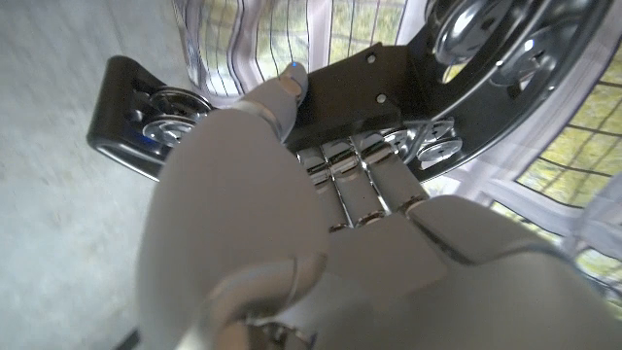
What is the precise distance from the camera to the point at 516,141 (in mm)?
466

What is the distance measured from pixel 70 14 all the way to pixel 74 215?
585 millimetres

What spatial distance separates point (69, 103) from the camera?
2.226 ft

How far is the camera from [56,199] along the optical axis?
70.6 cm

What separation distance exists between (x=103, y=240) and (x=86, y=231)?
0.069 meters

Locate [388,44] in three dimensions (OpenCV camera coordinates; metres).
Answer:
(0.183, -0.279, 0.482)

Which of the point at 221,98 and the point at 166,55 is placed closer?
the point at 221,98

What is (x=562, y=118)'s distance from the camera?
0.415 m

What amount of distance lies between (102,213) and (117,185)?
0.107 metres

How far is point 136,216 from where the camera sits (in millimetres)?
935

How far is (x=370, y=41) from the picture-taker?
0.493 m

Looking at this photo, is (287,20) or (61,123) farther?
(61,123)

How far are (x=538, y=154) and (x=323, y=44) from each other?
53.2 cm

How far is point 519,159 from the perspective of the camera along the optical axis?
48.3 centimetres

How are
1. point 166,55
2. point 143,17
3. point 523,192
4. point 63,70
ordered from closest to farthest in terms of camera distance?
point 523,192, point 63,70, point 143,17, point 166,55

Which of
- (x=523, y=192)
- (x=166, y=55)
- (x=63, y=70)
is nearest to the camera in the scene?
(x=523, y=192)

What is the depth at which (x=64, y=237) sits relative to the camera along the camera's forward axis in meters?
0.745

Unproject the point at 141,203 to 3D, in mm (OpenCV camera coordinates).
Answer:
(-715, 92, 939)

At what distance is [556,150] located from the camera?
446 millimetres

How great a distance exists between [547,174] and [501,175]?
2.96 inches

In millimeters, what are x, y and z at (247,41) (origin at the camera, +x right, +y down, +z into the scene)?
(-180, -392, 663)

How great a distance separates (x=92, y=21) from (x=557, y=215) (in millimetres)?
1383

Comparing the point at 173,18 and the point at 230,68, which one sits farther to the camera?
the point at 173,18
